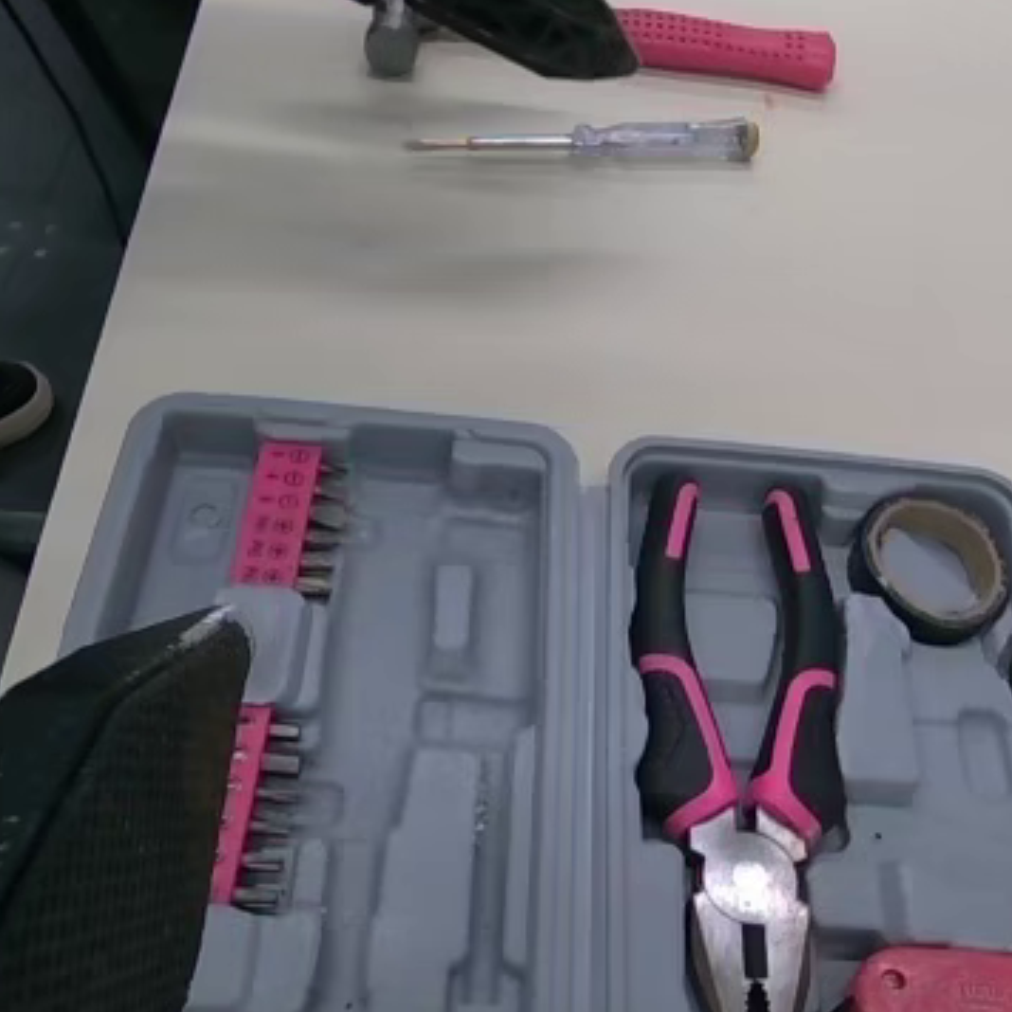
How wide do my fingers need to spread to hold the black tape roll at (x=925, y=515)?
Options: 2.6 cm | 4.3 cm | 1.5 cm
4.3 cm
